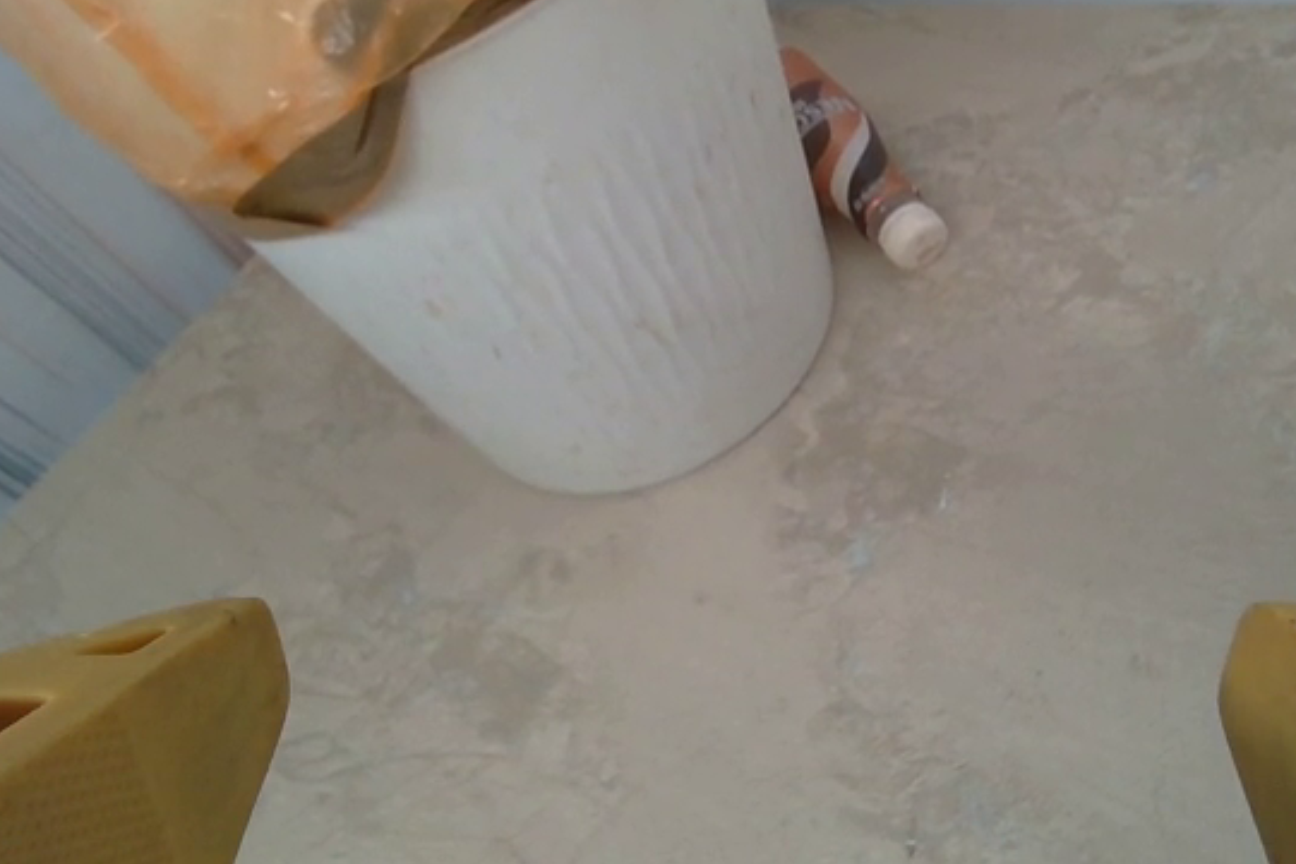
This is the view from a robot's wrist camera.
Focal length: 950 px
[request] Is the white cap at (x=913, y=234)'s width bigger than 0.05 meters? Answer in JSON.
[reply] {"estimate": false}
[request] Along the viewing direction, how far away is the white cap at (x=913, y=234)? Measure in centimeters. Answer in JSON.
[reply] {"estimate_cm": 47.3}
